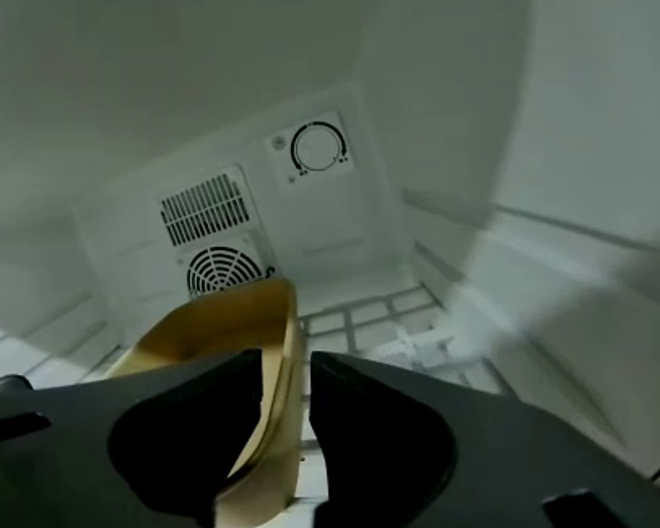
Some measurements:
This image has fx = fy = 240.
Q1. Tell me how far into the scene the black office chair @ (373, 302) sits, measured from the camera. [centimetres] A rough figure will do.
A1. no black office chair in view

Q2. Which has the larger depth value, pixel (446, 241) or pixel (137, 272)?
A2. pixel (137, 272)

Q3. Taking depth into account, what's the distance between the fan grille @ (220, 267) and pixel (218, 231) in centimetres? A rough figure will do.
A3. 3 centimetres

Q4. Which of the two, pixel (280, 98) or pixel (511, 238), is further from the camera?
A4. pixel (280, 98)

